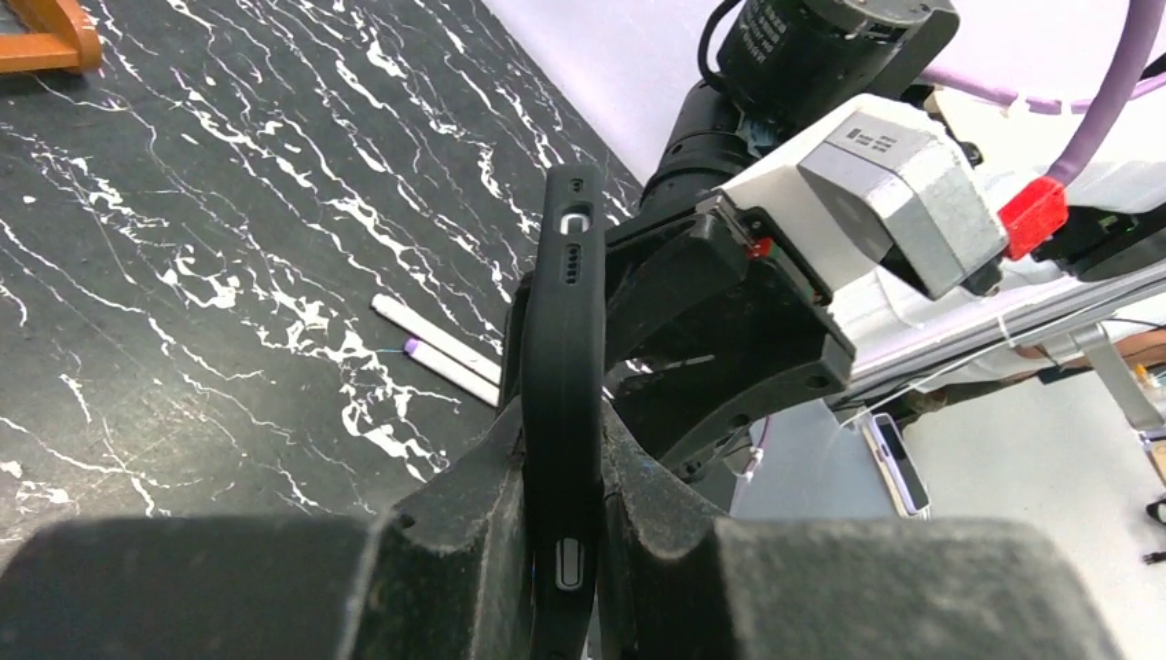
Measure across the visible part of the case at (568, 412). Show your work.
True span ≈ 1.2 cm
Edges: (523, 411), (600, 413)
Span in the image = √((600 - 523)² + (413 - 411)²) = 77 px
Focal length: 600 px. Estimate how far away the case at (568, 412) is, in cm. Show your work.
Distance from the camera = focal length × true span / span in the image = 600 × 1.2 / 77 = 9.4 cm
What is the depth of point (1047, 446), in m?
2.280
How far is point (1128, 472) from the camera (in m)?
2.099
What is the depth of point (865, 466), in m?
0.887
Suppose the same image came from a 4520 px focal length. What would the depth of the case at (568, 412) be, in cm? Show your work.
Distance from the camera = focal length × true span / span in the image = 4520 × 1.2 / 77 = 70.4 cm
